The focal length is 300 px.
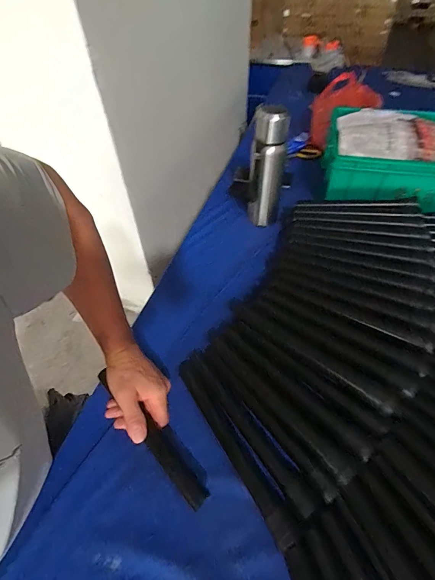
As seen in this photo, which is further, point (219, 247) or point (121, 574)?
point (219, 247)

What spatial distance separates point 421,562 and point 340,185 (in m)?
0.653

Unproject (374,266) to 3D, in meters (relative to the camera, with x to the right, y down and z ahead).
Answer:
(0.278, -0.041, 0.533)

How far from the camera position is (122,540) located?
0.351 meters

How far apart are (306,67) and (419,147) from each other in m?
1.240

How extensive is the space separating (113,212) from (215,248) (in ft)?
1.605

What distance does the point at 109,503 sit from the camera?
1.235 ft

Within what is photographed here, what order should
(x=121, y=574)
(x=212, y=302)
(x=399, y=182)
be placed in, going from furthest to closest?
(x=399, y=182) → (x=212, y=302) → (x=121, y=574)

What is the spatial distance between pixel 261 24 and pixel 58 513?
2951 millimetres

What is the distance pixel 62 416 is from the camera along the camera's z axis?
20.26 inches

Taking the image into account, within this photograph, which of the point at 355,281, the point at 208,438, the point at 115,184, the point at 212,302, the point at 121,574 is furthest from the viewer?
the point at 115,184

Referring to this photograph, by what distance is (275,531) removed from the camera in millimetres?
350

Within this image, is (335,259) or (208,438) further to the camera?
(335,259)

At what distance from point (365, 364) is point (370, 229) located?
0.309 m

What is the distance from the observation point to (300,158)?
36.44 inches

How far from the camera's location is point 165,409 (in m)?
0.410

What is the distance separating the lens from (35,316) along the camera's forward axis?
4.445 feet

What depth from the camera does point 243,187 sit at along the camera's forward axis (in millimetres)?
794

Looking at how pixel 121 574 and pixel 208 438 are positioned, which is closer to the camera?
pixel 121 574

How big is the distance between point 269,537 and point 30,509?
11.01 inches

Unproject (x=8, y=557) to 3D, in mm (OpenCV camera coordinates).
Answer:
(-230, 293, 331)

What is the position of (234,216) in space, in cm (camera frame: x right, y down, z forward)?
(4.2, -18.1, 74.6)

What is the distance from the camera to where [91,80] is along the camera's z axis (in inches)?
26.91
